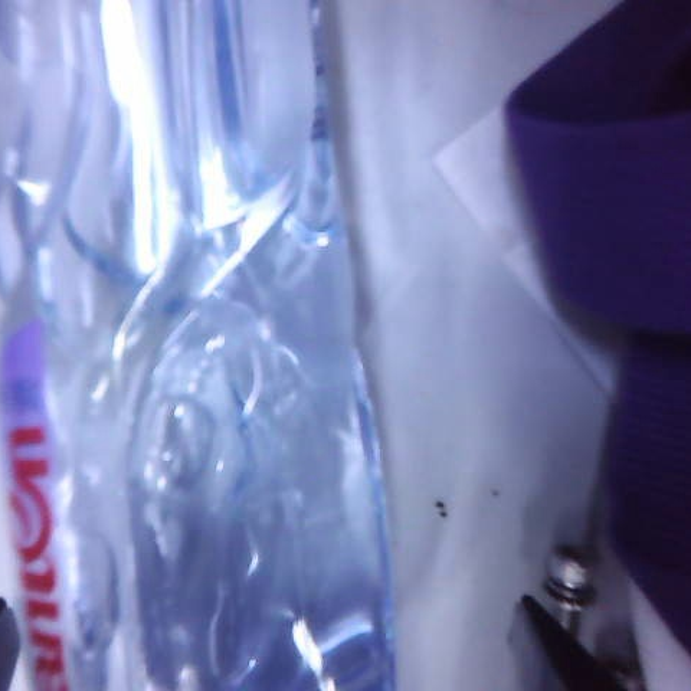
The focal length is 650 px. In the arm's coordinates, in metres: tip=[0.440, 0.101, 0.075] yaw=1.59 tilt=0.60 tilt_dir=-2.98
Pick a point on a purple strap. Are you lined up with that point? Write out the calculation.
Purple strap: pixel (675, 288)
Where the gripper would land if lowered vertically: (302, 530)
Offset right in the image ≈ 0.060 m
Offset up in the image ≈ 0.047 m
Image right, in the arm's axes = (cos(yaw), sin(yaw)) = (cos(1.59), sin(1.59)) = (-0.019, 1.000)
Image up, in the arm's axes = (-sin(yaw), cos(yaw)) = (-1.000, -0.019)
Move = offset right × image right + offset up × image up = 0.060 × (-0.019, 1.000) + 0.047 × (-1.000, -0.019) = (-0.048, 0.059) m
Goal = tip + move = (0.440, 0.101) + (-0.048, 0.059) = (0.392, 0.160) m
Length of the move = √((-0.048)² + 0.059²) = 0.076 m
Lined up (within 0.02 m)? 0.076 ≥ 0.02, so no
